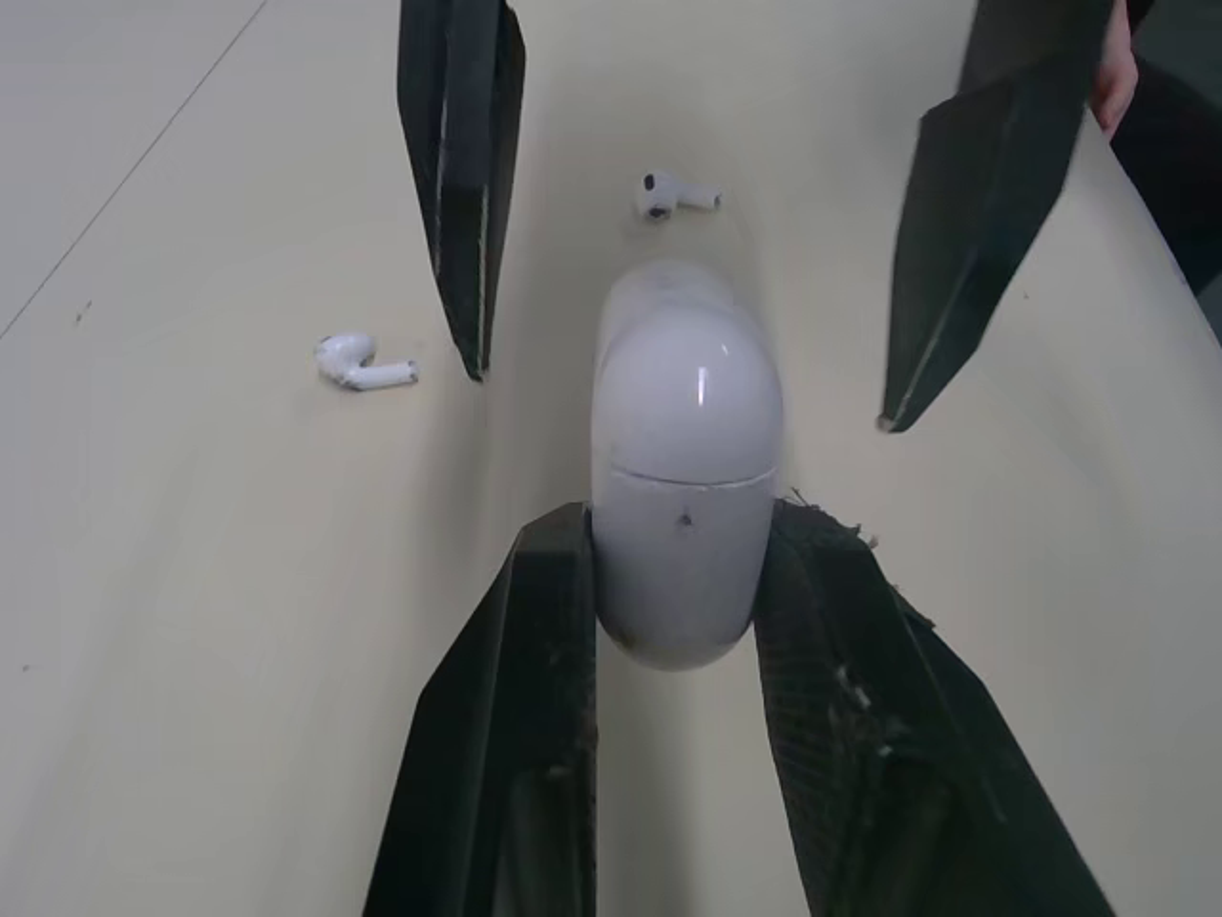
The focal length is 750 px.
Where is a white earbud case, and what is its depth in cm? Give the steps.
Pixel: (684, 478)
Edges: (590, 466), (778, 466)
Span in pixels = 778 - 590 = 188 px
Real span ≈ 2.0 cm
Depth = focal length * real span / span in pixels = 750 * 2.0 / 188 = 8.0 cm
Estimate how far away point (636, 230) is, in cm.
25.9
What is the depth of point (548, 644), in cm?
6.7
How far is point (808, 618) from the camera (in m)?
0.069
